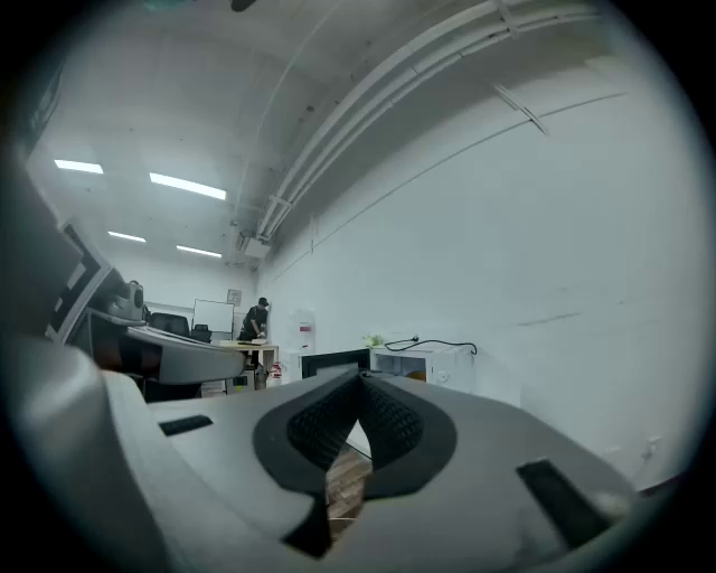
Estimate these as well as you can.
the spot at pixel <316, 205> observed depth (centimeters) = 266.5
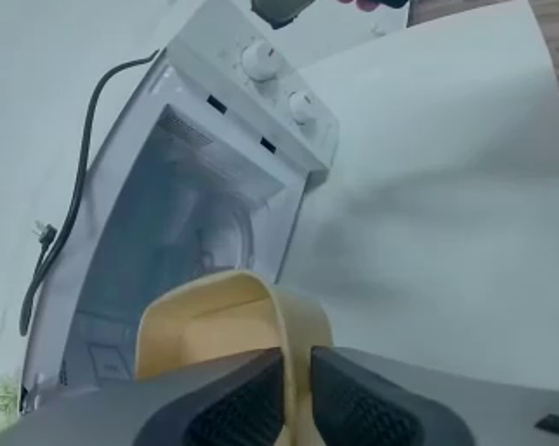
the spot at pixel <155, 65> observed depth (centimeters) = 21.5
